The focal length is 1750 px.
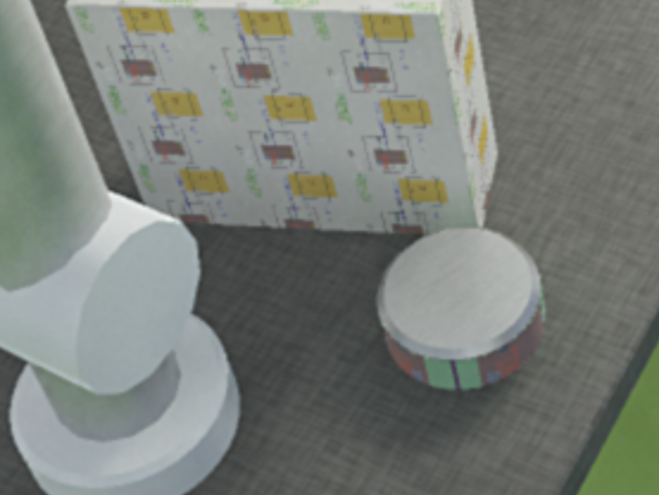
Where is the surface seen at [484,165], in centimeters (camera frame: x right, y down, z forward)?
(8.5, -4.5, 96.7)

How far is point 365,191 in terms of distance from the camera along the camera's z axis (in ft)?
3.14

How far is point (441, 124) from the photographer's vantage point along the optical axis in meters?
0.90

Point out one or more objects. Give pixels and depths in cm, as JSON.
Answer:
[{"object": "box", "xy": [291, 74], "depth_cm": 89.4}]

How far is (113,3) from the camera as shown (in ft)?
2.90

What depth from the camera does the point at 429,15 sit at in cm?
83.9

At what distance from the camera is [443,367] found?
2.912ft

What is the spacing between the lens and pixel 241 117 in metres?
0.93

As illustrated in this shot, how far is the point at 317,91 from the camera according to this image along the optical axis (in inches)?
35.43

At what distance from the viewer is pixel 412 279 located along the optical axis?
0.91 meters

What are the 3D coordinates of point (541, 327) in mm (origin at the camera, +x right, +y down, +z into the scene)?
(110, 42, 907)
